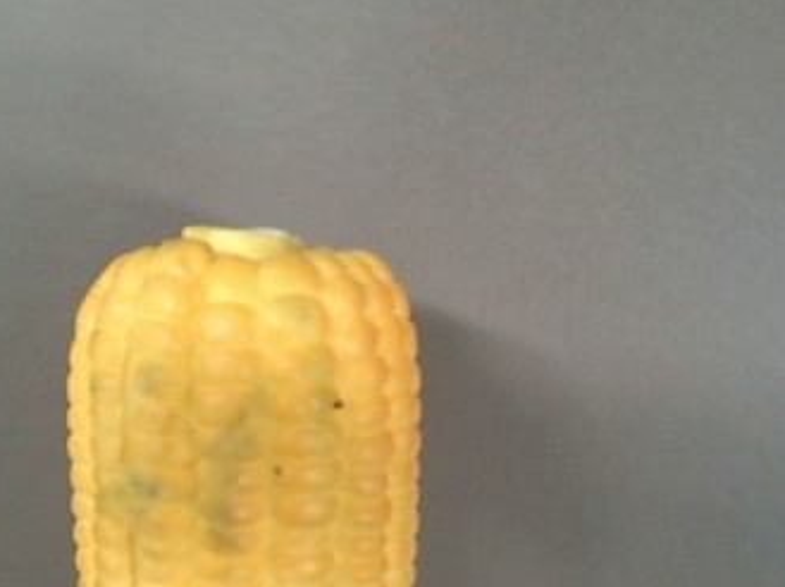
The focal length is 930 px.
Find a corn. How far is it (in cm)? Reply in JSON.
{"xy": [244, 387], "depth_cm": 11.6}
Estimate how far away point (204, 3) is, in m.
0.17
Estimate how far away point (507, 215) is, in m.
0.17
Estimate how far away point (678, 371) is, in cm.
17.7
